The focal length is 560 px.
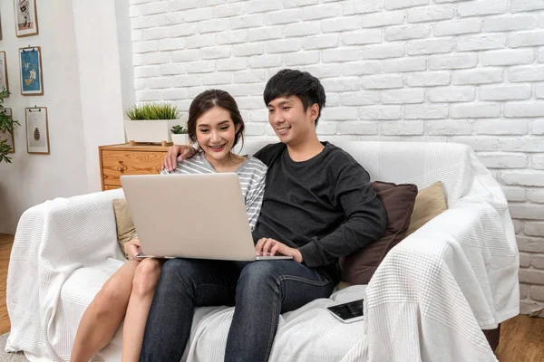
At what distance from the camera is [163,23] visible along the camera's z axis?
3174 millimetres

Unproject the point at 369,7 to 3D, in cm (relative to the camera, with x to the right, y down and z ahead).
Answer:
(44, -78, 254)

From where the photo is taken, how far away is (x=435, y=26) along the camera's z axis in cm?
241

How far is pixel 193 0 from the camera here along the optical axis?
3.04 m

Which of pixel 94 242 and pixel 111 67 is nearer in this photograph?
pixel 94 242

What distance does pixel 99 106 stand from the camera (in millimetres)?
3330

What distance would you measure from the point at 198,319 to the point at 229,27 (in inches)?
70.3

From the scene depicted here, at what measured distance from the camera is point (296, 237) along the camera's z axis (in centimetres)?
182

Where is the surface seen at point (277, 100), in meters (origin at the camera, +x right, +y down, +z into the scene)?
(0.02, -0.28, 1.94)

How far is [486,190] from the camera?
6.25 ft

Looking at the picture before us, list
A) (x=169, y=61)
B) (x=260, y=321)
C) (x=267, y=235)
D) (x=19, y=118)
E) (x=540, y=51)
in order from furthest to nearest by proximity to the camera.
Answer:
(x=19, y=118) > (x=169, y=61) > (x=540, y=51) > (x=267, y=235) > (x=260, y=321)

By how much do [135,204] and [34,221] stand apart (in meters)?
0.61

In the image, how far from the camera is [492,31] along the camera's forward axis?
2301 millimetres

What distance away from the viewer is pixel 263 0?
2.81m

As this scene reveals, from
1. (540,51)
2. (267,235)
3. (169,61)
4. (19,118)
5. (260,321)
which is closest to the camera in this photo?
(260,321)

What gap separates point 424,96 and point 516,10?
0.49 metres

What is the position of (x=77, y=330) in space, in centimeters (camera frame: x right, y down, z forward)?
(-60, 46, 173)

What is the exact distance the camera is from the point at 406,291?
4.20 ft

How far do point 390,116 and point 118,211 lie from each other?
1274mm

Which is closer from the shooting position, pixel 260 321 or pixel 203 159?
pixel 260 321

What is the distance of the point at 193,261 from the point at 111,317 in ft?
0.99

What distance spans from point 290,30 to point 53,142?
2.10 metres

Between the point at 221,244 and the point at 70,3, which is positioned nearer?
the point at 221,244
